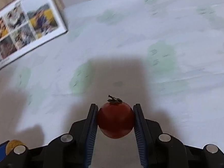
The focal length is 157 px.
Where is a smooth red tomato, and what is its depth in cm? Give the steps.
Pixel: (115, 119)
Edge pixels: (100, 107), (131, 130)
Apparent span = sqrt((131 - 100)^2 + (130 - 107)^2) = 39 px
Actual span ≈ 2.9 cm
Depth = focal length * actual span / apparent span = 157 * 2.9 / 39 = 11.7 cm
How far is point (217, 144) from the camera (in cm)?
11.8
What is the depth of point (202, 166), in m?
0.060
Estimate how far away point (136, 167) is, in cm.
13.2
